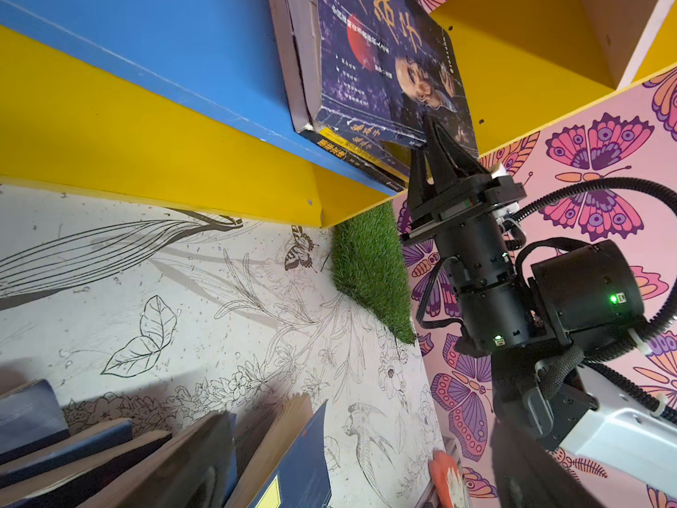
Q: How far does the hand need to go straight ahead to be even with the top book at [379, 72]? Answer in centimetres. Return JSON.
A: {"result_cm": 22.4}
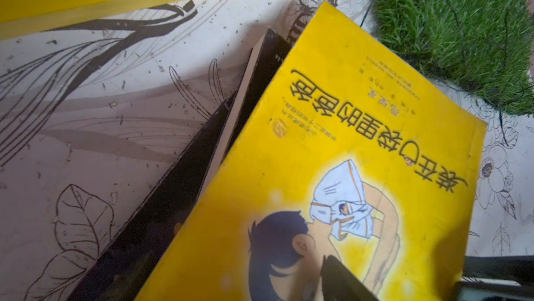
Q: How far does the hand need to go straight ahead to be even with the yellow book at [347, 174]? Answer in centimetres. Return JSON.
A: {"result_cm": 3.5}
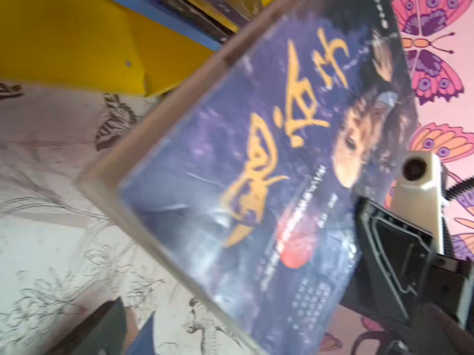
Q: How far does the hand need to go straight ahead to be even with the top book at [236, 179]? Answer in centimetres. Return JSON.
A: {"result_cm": 3.3}
